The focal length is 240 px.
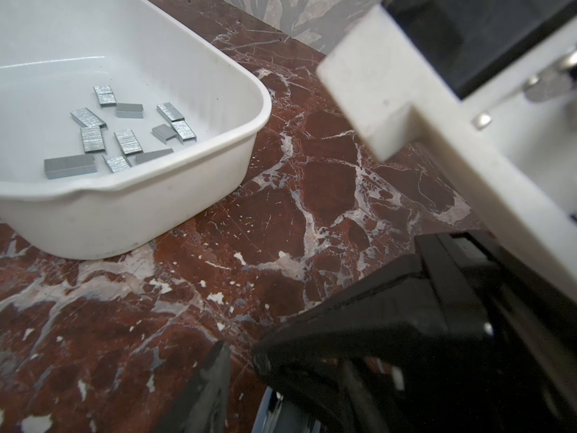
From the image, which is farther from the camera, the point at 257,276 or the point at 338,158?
the point at 338,158

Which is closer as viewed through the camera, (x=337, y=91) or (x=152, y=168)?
(x=337, y=91)

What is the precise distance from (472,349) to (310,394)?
0.07 m

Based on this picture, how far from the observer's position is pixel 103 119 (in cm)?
20.2

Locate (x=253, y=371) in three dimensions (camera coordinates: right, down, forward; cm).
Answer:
(-1.8, 7.4, 12.4)

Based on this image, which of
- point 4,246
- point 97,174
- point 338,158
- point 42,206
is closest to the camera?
point 42,206

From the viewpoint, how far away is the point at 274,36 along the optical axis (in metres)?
0.45

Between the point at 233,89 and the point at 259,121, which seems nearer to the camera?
the point at 259,121

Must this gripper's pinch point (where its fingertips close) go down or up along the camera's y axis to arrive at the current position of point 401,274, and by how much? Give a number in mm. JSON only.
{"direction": "up", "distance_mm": 30}

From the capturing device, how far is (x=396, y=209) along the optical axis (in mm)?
230

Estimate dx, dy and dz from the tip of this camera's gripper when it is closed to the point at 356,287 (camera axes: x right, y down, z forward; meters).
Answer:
(0.030, -0.023, 0.005)

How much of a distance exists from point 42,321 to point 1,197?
6.7cm

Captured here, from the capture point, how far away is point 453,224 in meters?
0.24

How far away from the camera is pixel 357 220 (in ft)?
0.69

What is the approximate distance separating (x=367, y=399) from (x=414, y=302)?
2.8 centimetres

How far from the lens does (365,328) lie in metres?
0.07

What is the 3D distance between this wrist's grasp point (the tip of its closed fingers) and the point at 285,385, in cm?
1.8

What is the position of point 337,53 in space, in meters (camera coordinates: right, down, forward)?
(0.013, -0.040, 0.063)

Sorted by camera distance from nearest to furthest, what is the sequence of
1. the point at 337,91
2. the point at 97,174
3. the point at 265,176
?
the point at 337,91 < the point at 97,174 < the point at 265,176

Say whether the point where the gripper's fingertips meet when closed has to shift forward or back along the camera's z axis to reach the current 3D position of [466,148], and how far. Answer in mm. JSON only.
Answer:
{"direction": "back", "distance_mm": 40}

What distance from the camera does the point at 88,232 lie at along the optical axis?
11.1cm

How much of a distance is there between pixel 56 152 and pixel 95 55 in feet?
0.45

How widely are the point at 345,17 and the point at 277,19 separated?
0.531 feet

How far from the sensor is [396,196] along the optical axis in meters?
0.24

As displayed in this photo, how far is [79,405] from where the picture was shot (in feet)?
0.33

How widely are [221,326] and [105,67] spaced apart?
0.895 ft

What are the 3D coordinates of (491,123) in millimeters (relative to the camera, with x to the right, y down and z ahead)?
(50, -21, 61)
